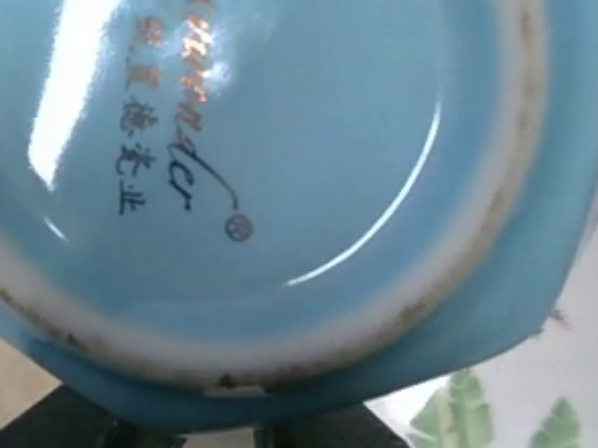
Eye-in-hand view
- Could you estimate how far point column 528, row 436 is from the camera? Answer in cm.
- 31.2 centimetres
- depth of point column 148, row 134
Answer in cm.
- 7.3 centimetres
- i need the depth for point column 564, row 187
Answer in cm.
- 7.5 centimetres
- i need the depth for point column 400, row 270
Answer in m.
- 0.076 metres
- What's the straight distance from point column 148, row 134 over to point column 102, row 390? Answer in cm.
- 2.5 centimetres
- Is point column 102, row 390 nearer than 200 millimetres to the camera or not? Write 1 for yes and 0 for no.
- 1
